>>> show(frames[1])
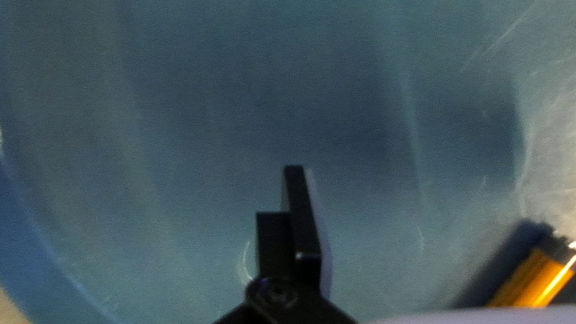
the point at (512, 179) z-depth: 20 centimetres
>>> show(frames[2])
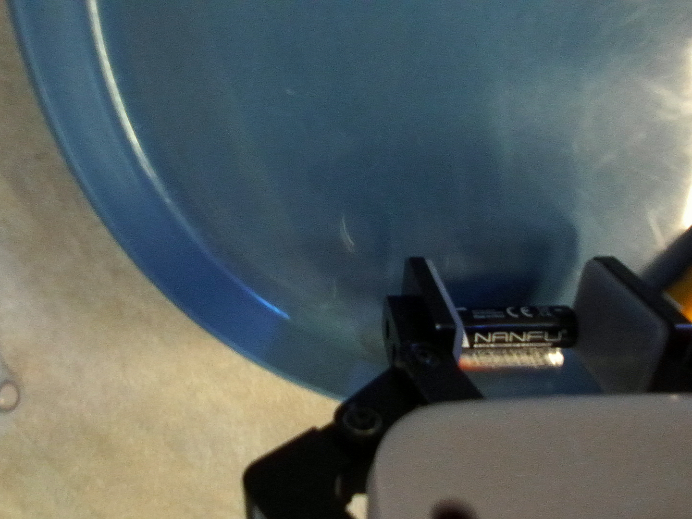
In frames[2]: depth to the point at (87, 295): 18 centimetres
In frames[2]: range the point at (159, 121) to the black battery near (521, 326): 13 centimetres
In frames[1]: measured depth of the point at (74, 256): 20 centimetres
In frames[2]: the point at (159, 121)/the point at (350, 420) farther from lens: The point at (159, 121)
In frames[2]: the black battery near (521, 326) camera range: 16 centimetres
